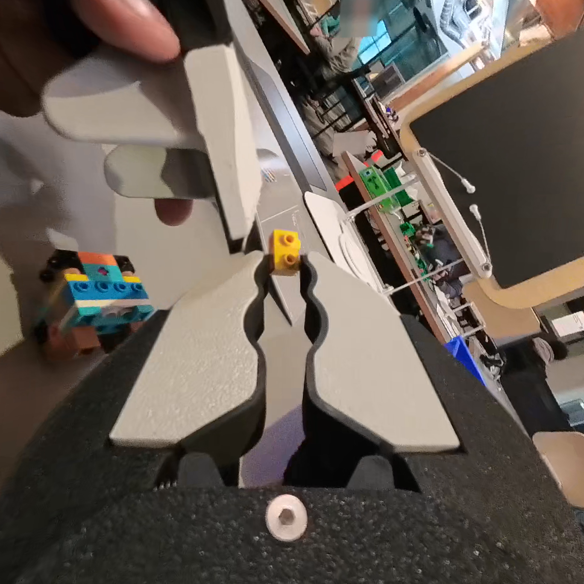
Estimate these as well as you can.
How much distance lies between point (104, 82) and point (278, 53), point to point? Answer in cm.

approximately 422.9 cm

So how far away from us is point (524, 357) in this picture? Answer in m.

approximately 2.270 m

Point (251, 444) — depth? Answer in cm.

approximately 7.9 cm

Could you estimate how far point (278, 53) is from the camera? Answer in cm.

approximately 352.6 cm

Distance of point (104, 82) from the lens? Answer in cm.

approximately 10.0 cm

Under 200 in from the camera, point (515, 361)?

yes

